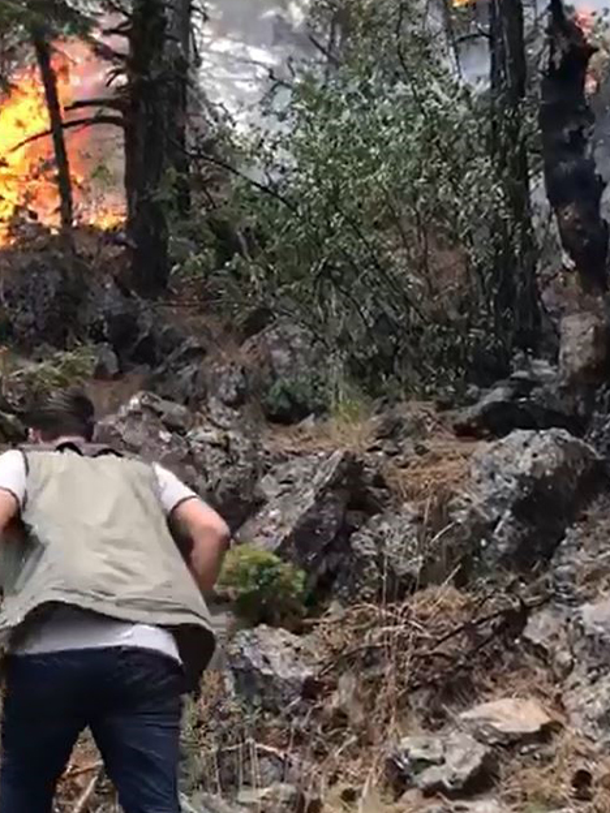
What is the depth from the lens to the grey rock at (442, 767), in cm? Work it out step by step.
Edges: (396, 771), (495, 756)
Real size across the line of sight ≈ 37.8 cm
Size in pixels = √((495 - 396)² + (771 - 756)²) = 100 px
Focal length ≈ 1490 px
Distance from the camera = focal length · real size / size in pixels = 1490 · 37.8 / 100 = 563.2 cm
